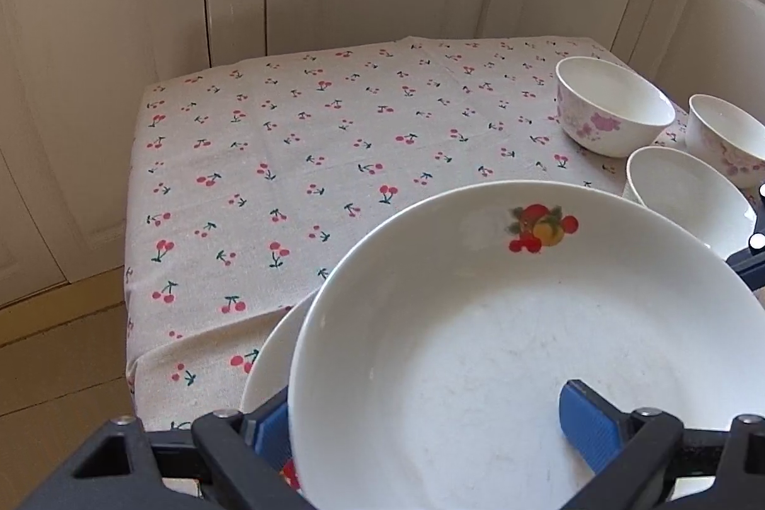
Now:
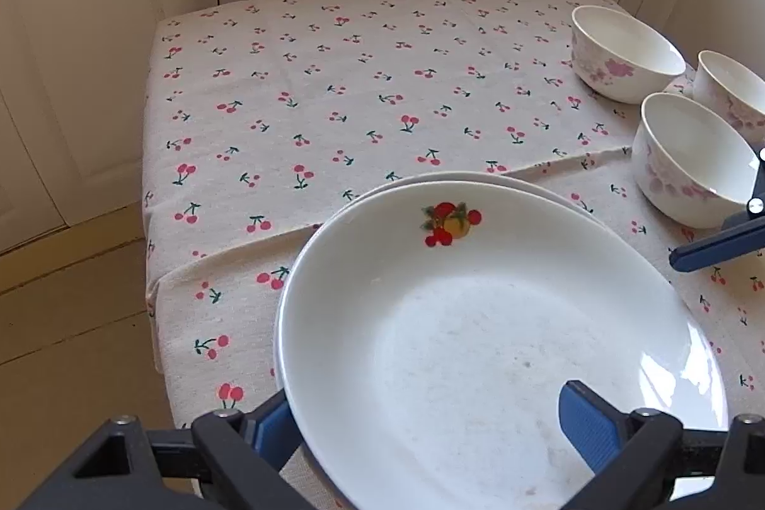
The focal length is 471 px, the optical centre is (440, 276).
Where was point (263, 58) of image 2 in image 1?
[243, 127]
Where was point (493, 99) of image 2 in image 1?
[475, 164]
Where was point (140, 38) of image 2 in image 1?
[134, 98]
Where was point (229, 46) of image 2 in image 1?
[211, 114]
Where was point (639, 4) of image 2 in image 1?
[633, 46]
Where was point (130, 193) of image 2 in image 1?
hidden
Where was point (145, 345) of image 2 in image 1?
hidden
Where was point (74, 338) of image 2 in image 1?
[76, 394]
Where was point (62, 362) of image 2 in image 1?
[65, 416]
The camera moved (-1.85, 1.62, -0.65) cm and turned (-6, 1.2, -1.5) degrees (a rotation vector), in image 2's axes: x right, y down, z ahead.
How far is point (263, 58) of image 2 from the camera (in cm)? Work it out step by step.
Same point in image 1: (243, 127)
Lens distortion: too large to triangulate
Depth: about 32.3 cm
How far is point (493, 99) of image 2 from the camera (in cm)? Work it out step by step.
Same point in image 1: (475, 164)
Lens distortion: too large to triangulate
Depth: about 34.4 cm
